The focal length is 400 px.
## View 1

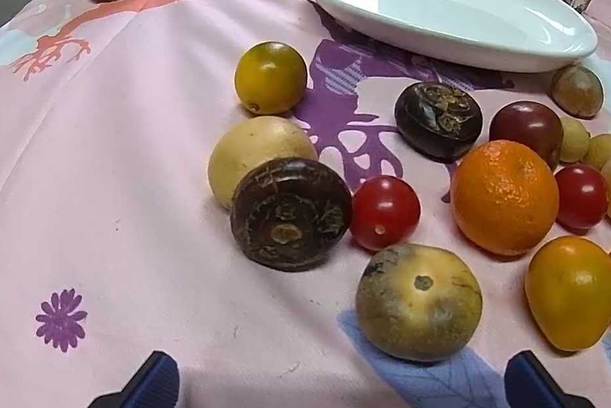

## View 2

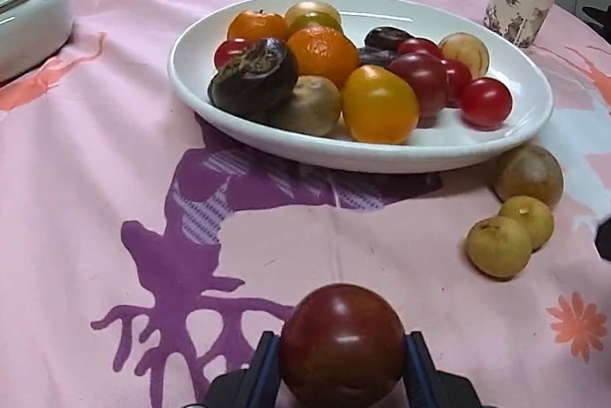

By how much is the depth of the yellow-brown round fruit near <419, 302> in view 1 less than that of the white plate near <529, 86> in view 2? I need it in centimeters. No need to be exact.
13
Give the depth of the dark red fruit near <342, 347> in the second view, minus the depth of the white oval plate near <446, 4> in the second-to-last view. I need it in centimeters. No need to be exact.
-21
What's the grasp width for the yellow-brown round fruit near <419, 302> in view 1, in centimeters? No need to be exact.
4
